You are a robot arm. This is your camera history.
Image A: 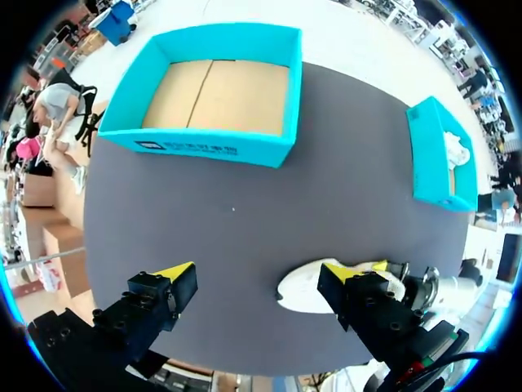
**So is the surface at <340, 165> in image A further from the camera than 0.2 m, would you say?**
Yes

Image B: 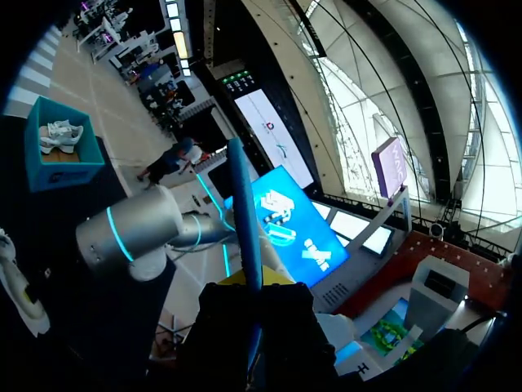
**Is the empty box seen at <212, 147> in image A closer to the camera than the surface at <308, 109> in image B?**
Yes

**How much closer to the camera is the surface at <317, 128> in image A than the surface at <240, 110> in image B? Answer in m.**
5.691 m

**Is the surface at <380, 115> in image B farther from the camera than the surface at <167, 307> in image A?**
Yes

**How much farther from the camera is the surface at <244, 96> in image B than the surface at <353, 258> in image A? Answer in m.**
5.492 m

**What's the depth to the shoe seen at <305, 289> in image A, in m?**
0.281 m

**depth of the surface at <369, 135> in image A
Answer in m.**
0.354 m

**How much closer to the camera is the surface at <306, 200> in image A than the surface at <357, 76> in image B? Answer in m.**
3.000 m

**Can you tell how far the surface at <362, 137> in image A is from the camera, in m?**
0.354 m

